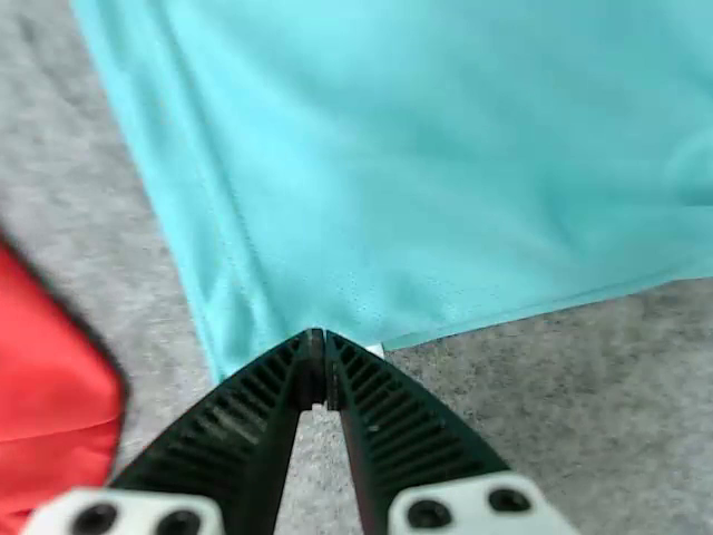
- Where along the depth axis is the turquoise shirt near x=446, y=167, counting from the camera (centimetres)? No need to be exact. Format: JSON
- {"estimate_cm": 15}
- Estimate how far from the lens the surface at x=606, y=304 is. [centimetres] No need to be exact. Format: JSON
- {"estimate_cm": 17}
- For the log: distance between the surface at x=433, y=363 and the surface at x=641, y=476 (centimetres)? No need to be exact. Format: JSON
- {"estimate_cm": 9}
- Estimate the distance from the camera to the surface at x=548, y=495. [centimetres] No need to be exact. Format: JSON
- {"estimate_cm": 18}
- camera to the surface at x=505, y=453 longer than camera to the surface at x=99, y=125? Format: JSON
- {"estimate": true}
- Range to the surface at x=457, y=309 (centimetres)? No need to be exact. Format: JSON
- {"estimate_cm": 16}
